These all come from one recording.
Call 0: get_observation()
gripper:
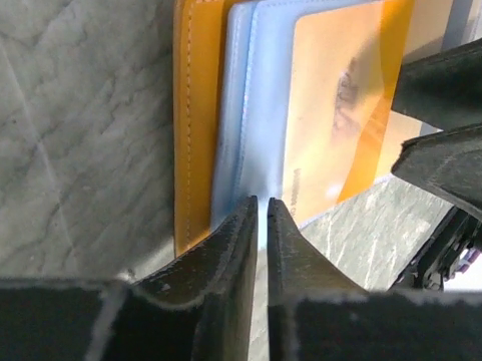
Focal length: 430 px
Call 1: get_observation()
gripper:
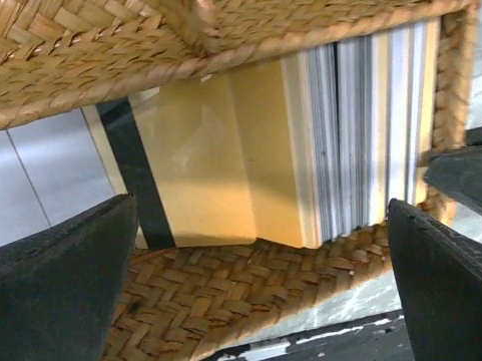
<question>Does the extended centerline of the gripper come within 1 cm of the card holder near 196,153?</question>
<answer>No</answer>
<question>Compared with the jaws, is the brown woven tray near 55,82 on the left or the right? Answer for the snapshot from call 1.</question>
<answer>Left</answer>
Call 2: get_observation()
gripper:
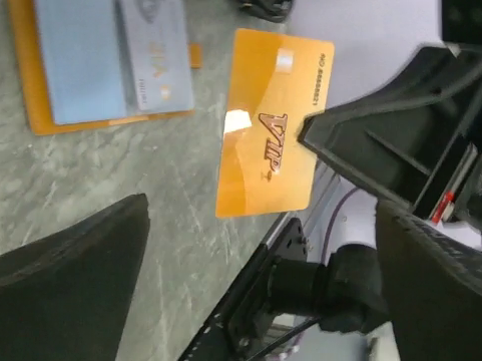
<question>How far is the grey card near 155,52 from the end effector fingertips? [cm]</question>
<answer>~23.1 cm</answer>
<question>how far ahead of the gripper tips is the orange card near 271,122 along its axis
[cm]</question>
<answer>~6.1 cm</answer>
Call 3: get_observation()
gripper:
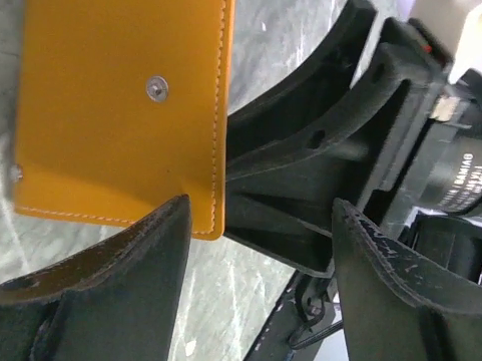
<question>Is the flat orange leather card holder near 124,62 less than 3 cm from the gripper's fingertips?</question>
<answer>No</answer>
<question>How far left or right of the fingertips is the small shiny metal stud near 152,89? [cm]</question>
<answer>3.9 cm to the left</answer>
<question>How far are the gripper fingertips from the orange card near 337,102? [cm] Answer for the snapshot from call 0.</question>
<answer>~4.5 cm</answer>
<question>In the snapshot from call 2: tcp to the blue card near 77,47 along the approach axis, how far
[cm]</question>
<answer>~14.9 cm</answer>
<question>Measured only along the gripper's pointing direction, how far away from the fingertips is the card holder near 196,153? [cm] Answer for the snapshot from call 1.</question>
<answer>~2.4 cm</answer>
